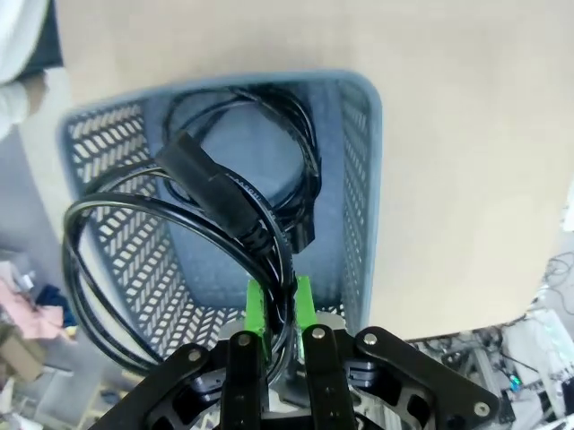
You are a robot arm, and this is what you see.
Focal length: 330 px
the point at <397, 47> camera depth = 25.8 cm.
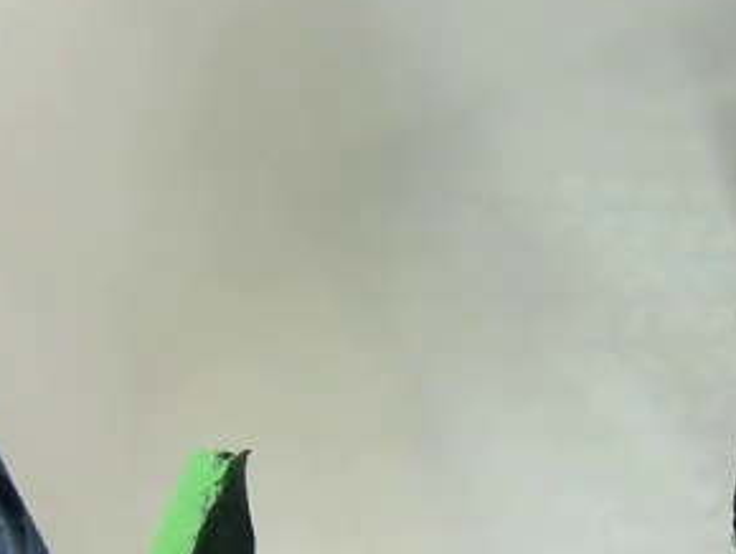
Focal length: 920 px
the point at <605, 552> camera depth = 32.7 cm.
